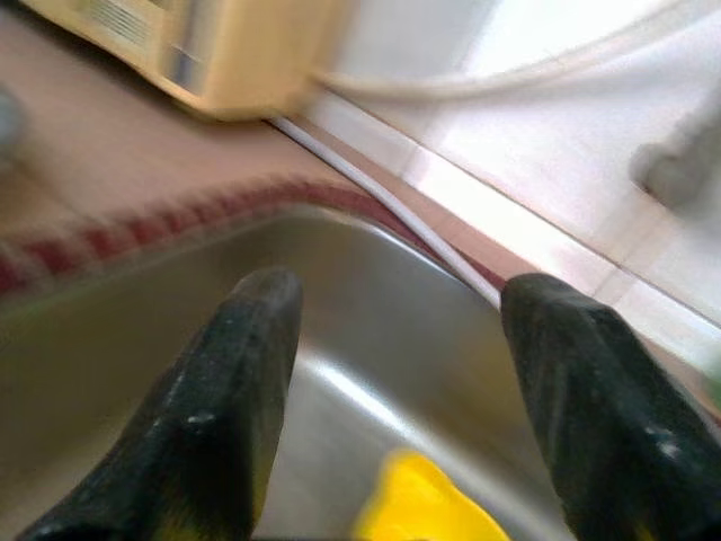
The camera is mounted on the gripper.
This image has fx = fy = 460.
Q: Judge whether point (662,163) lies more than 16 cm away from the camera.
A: Yes
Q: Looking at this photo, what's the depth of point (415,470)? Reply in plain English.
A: The camera is 27.9 cm from point (415,470).
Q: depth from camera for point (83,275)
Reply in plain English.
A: 17.8 cm from the camera.
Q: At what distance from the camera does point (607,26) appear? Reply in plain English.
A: It's roughly 30.6 cm from the lens.
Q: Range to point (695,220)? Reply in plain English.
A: Around 32.0 cm.
